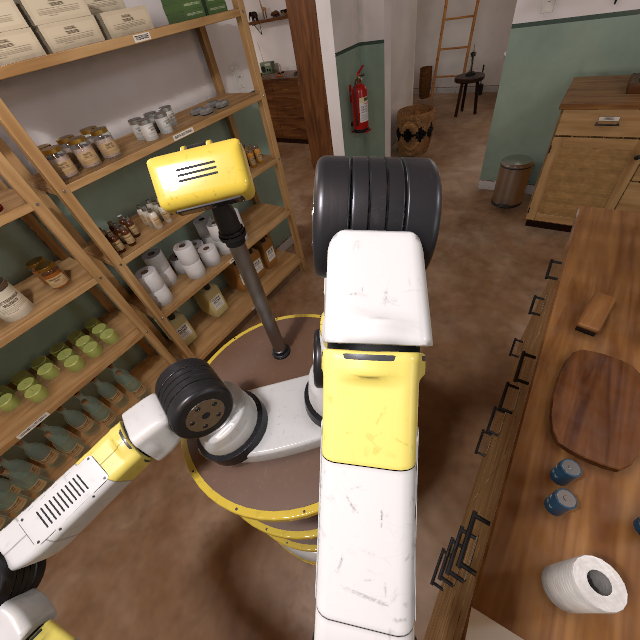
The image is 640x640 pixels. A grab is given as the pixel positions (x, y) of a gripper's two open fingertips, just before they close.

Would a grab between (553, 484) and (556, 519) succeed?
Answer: Yes

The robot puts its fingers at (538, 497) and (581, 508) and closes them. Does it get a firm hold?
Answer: Yes

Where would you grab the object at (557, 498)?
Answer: [[545, 488], [573, 518]]

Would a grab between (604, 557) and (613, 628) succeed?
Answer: Yes

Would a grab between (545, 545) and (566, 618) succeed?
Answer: No

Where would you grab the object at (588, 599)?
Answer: [[569, 549], [609, 623]]

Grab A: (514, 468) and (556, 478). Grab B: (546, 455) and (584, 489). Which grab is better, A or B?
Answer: B

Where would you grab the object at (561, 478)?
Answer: [[551, 460], [578, 485]]

